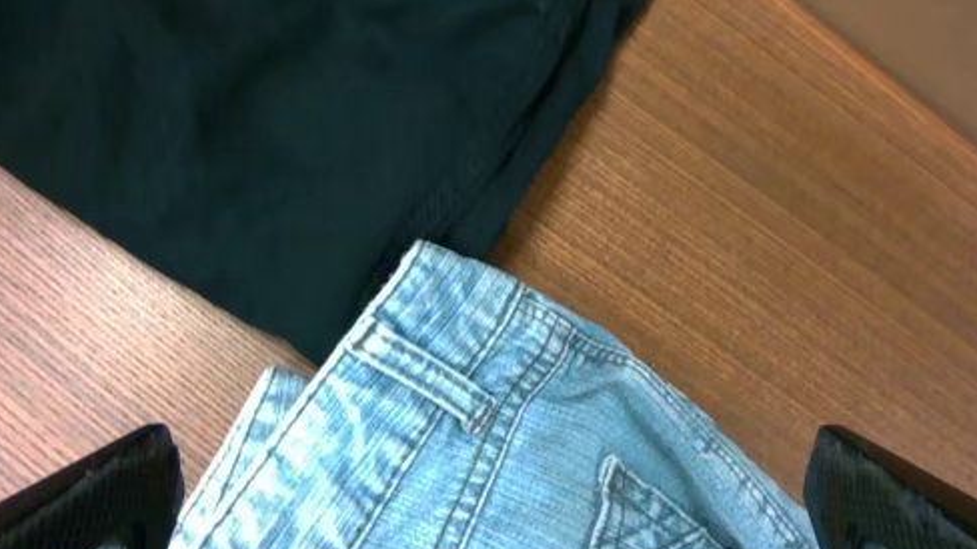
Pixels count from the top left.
Operator: Robot, how far forward along the gripper's axis is the denim at <589, 501> from your fingertips? Round it.
Robot: 8 centimeters
Operator: I want to point straight at the denim at <589, 501>. In my camera view, up or down?
Robot: down
Operator: Give the lateral move that would center the gripper on the denim at <589, 501>. Round it.
Robot: right: 3 centimeters
